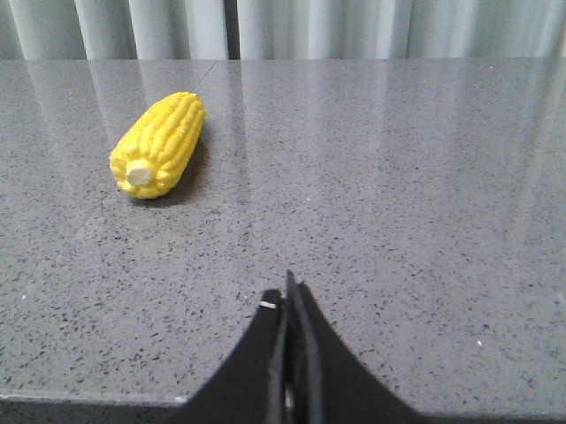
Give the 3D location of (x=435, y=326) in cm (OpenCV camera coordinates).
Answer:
(7.3, 5.8, 20.6)

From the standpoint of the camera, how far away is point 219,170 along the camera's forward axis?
1.166 feet

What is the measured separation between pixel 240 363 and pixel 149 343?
13.7 centimetres

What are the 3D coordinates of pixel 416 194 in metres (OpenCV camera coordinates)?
(0.099, -0.005, 0.315)

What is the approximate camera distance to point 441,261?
0.248 meters

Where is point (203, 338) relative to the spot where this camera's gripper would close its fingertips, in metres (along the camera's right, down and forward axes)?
(-0.038, 0.031, 0.085)

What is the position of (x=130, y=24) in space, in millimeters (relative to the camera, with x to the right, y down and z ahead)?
(-254, -302, 746)

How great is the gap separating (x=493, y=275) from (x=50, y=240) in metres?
0.259

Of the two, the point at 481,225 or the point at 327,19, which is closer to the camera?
the point at 481,225

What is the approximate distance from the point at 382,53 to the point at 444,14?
11.0 cm

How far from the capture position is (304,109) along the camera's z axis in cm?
48.9

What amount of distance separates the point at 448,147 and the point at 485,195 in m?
0.088

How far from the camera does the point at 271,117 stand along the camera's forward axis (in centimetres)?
47.0

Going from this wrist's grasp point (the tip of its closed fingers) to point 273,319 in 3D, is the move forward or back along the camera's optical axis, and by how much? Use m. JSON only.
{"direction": "back", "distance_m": 0.023}

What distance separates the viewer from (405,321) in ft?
0.685

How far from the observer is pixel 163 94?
0.553m

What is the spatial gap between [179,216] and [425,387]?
18.5 centimetres

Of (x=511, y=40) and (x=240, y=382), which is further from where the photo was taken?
(x=511, y=40)

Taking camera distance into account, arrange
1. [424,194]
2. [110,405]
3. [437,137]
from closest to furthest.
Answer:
[110,405] → [424,194] → [437,137]

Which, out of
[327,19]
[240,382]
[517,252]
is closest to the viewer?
[240,382]

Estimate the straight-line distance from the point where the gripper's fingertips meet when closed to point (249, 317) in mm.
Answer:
101

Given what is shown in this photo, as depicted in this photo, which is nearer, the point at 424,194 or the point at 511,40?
the point at 424,194

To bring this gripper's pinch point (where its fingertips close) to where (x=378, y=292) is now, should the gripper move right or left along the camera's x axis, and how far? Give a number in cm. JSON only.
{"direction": "right", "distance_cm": 4.8}

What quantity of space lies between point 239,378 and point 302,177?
10.78 inches

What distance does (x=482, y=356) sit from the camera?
190 mm

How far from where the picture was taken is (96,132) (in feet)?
1.434

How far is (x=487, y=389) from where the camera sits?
176mm
